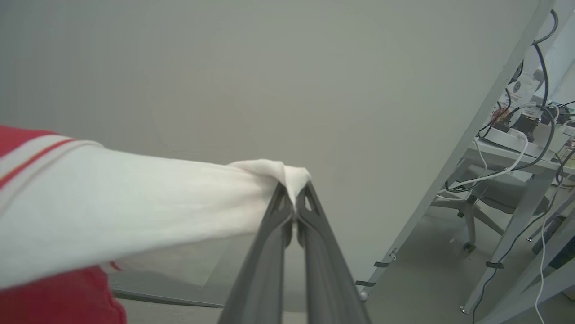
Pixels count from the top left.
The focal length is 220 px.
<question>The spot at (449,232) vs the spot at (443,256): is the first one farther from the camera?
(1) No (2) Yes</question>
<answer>(2)</answer>
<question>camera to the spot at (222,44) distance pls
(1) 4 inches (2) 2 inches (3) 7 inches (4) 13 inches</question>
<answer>(4)</answer>
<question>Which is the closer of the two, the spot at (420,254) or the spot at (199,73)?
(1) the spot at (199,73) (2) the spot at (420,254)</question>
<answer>(1)</answer>
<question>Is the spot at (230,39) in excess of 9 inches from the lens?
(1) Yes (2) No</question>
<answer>(1)</answer>
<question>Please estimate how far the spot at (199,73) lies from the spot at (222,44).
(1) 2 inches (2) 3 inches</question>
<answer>(1)</answer>
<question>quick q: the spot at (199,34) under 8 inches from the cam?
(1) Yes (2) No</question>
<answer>(2)</answer>
